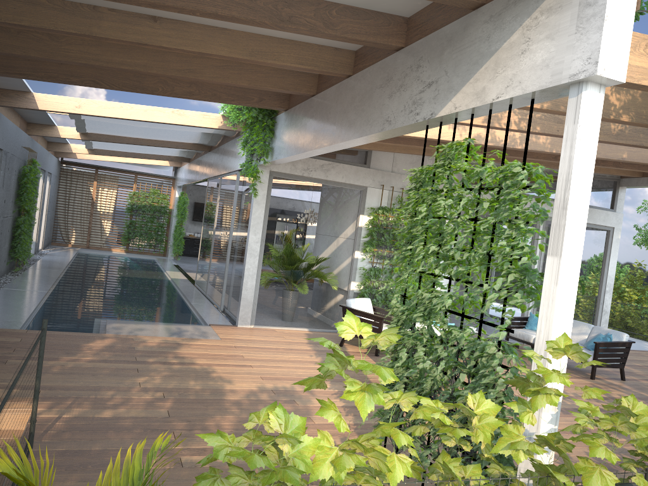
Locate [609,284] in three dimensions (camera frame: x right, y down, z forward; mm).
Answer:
(6179, 898, 12163)

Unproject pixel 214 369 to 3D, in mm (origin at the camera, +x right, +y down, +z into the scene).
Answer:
(-1270, 1476, 6528)

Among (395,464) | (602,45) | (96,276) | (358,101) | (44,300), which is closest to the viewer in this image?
(395,464)

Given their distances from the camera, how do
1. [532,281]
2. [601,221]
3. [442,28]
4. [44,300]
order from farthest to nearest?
[601,221] > [44,300] > [442,28] > [532,281]

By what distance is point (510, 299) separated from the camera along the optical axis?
328 centimetres

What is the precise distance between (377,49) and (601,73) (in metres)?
2.88

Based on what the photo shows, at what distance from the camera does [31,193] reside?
40.5 feet

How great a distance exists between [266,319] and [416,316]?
5.84 meters

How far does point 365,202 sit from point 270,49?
4.80 metres

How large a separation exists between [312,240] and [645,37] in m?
6.24

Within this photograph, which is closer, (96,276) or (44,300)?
(44,300)

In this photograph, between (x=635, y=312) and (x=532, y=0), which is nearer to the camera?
(x=532, y=0)

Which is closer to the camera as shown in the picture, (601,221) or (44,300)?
(44,300)

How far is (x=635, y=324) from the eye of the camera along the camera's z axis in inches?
625

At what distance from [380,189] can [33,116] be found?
756cm

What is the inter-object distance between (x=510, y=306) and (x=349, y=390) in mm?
1711

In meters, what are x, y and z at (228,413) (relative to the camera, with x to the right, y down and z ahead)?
(-0.87, 1.56, 5.13)

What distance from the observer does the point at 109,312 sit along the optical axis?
31.6ft

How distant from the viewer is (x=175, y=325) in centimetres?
881

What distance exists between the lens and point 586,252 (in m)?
12.0

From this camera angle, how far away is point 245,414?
17.0ft

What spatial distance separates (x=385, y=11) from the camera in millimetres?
4711

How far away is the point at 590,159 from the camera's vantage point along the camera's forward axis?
9.60ft
